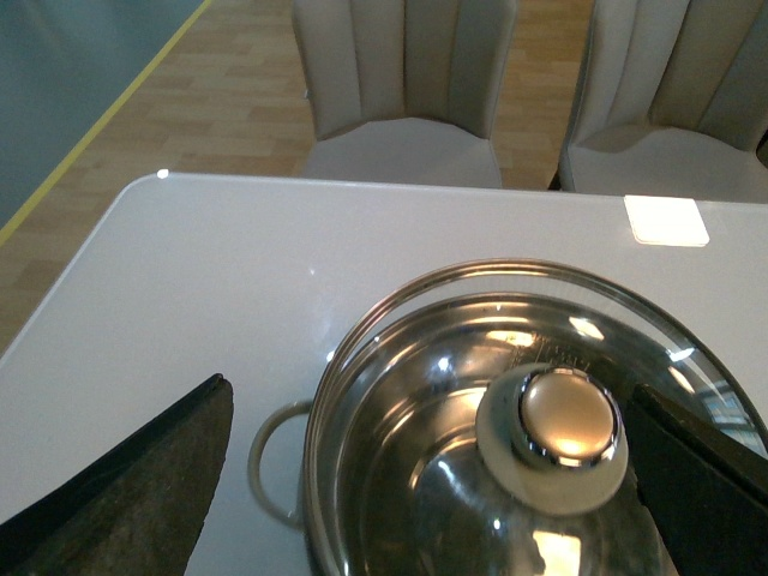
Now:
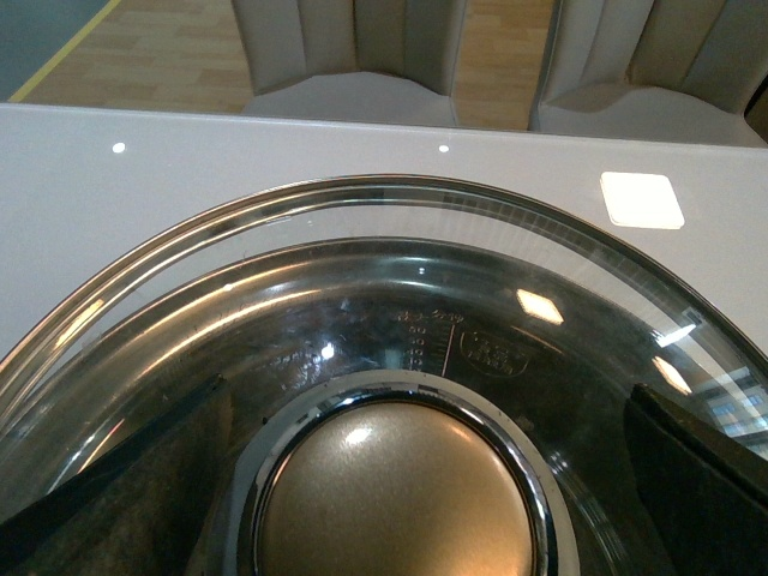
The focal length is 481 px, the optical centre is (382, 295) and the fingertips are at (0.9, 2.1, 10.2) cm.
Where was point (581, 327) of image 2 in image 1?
[621, 344]
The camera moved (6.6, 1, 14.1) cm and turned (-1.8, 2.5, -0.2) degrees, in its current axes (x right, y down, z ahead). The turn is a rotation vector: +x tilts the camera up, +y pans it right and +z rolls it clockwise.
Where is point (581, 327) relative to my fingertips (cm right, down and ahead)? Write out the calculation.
Match in image 1: (621, 344)
Lens distortion: small, but the point shifts too little to triangulate reliably
Depth by eye ≈ 17.3 cm
Right of the camera = (x - centre x) × depth / focal length = (581 - 382) × 17.3 / 481 = 7.2 cm
Down from the camera = (y - centre y) × depth / focal length = (327 - 295) × 17.3 / 481 = 1.2 cm
From the fingertips = (right, down, depth) - fingertips = (7.2, 1.2, 17.3) - (0.9, 2.1, 10.2) = (6.3, -0.9, 7.1) cm
Would the fingertips close on that exact spot? no
